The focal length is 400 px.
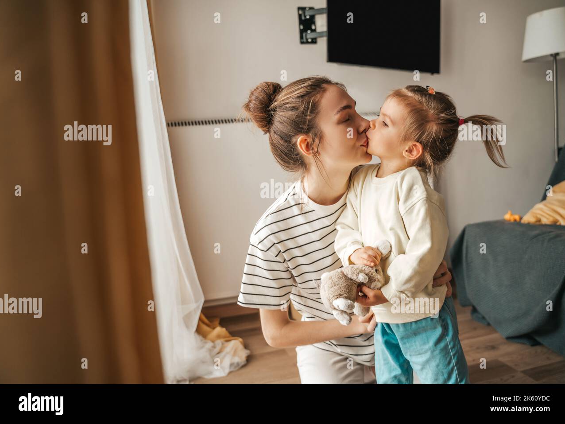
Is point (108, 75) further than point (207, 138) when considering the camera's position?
No

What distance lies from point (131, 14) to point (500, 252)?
1.66m

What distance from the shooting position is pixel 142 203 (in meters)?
0.98

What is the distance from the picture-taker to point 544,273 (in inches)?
59.8

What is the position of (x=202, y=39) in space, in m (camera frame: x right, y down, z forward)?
(-0.35, -0.76, 1.76)

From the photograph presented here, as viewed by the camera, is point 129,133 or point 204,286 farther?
point 204,286

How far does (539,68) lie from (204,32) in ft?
5.99

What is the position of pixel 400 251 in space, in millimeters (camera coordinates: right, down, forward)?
(203, 69, 685)

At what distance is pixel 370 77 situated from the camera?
1841 millimetres

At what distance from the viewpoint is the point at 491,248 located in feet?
5.83

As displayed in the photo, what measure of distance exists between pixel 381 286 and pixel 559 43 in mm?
2135

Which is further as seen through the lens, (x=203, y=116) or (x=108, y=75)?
(x=203, y=116)

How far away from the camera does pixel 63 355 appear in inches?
32.8

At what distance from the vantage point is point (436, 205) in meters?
0.69

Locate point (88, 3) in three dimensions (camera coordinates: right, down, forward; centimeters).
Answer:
(-43, -46, 88)

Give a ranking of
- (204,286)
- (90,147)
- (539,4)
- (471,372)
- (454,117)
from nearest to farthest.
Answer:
(454,117) → (90,147) → (471,372) → (204,286) → (539,4)

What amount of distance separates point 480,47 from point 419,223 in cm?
190

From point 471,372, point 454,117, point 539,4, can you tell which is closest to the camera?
point 454,117

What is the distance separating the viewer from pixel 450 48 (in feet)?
7.02

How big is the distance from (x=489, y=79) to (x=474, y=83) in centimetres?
11

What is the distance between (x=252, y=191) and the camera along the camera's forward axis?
63.8 inches

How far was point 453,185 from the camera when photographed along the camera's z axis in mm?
2113

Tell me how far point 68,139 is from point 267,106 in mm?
424
